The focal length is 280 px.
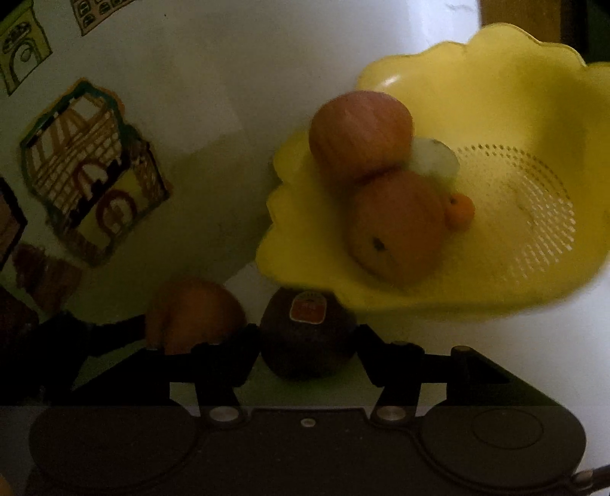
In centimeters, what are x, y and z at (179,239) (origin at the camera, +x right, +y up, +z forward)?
(-8.9, 1.7, 18.5)

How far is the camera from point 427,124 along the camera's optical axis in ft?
0.63

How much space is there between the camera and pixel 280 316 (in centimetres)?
12.6

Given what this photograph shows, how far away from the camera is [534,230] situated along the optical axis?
0.14 metres

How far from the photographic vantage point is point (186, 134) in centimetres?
14.9

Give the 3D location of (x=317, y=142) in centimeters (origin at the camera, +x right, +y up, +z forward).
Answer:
(0.6, 7.4, 16.4)

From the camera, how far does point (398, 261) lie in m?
0.16

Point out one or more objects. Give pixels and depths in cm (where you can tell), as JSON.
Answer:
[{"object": "yellow colander", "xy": [495, 289]}, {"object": "dark stickered fruit", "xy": [305, 339], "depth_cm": 11.7}]

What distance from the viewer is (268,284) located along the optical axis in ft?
0.71

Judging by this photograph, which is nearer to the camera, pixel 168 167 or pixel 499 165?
pixel 168 167

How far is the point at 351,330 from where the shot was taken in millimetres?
128

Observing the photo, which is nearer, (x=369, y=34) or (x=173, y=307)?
(x=173, y=307)

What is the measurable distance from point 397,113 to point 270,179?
10.6 centimetres

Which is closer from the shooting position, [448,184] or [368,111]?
[368,111]

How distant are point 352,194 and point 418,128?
0.09 metres

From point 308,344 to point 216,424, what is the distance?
6.9 cm

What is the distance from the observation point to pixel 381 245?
15.8 cm

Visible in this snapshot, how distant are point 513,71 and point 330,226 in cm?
17.1
